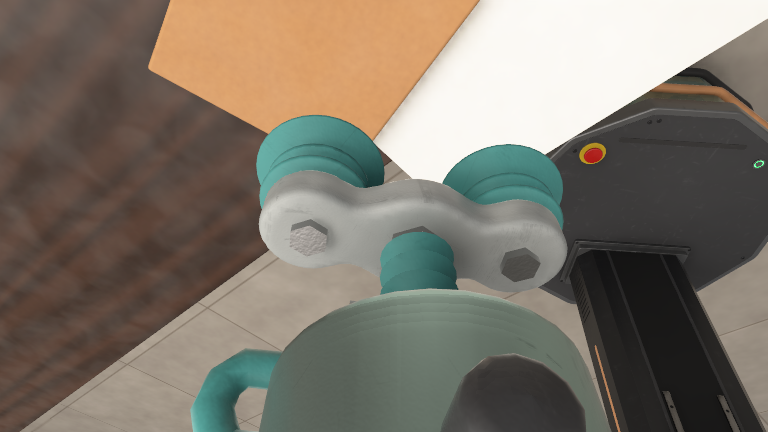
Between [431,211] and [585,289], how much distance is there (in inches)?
40.89

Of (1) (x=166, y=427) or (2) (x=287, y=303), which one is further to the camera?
(1) (x=166, y=427)

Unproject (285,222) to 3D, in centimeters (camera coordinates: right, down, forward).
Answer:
(-2.1, 0.1, 10.9)

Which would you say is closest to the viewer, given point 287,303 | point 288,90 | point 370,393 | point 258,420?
point 370,393

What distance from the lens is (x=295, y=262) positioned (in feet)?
0.383

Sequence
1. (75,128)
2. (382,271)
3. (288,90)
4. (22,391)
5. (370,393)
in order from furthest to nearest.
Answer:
(22,391), (75,128), (288,90), (382,271), (370,393)

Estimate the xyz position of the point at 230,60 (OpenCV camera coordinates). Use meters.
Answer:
(-0.103, -0.104, 0.340)

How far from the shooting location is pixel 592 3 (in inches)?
12.24

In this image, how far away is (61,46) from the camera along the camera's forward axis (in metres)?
0.358

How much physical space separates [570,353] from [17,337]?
0.736 m

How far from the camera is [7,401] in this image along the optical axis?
73.7 cm

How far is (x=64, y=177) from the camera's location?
440 mm

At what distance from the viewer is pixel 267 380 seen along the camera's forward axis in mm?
81

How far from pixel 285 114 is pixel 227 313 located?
5.170ft

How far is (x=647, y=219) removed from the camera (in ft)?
3.454

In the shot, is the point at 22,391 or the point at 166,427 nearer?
the point at 22,391

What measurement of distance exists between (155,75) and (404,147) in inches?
7.47

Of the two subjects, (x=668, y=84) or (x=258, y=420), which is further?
(x=258, y=420)

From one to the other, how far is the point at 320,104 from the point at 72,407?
2665 mm

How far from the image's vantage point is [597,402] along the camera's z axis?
67 millimetres

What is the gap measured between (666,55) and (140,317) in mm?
563

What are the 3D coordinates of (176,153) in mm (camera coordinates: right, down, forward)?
(-170, -51, 414)

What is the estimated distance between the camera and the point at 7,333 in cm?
61.4
